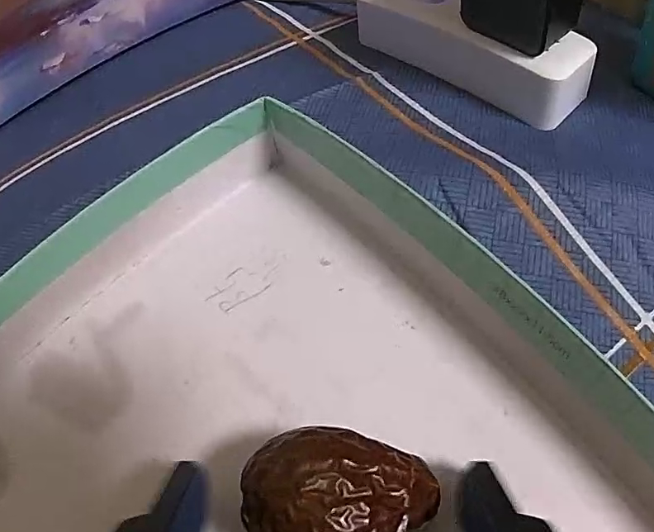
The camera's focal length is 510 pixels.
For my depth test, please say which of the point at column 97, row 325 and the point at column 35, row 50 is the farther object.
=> point at column 35, row 50
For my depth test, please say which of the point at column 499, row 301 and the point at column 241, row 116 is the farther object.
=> point at column 241, row 116
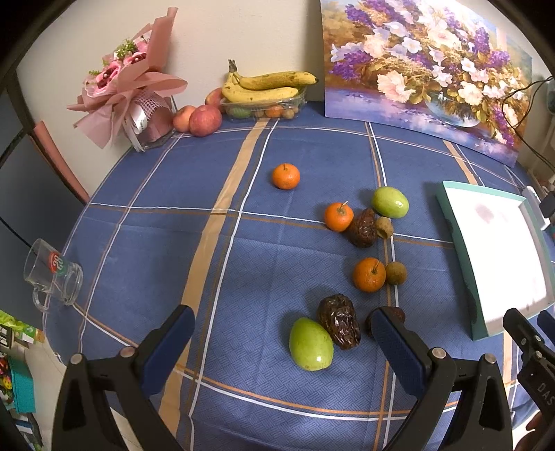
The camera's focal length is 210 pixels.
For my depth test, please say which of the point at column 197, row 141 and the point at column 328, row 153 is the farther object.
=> point at column 197, row 141
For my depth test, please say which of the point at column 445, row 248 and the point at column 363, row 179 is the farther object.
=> point at column 363, row 179
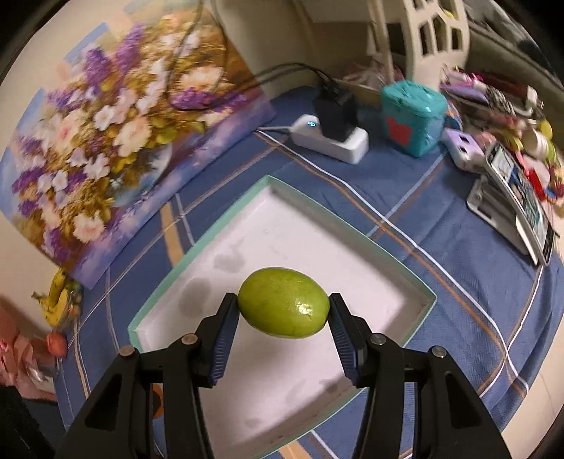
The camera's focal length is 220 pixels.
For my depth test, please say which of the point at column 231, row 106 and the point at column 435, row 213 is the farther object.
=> point at column 231, row 106
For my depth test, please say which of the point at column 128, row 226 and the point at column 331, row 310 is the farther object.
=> point at column 128, row 226
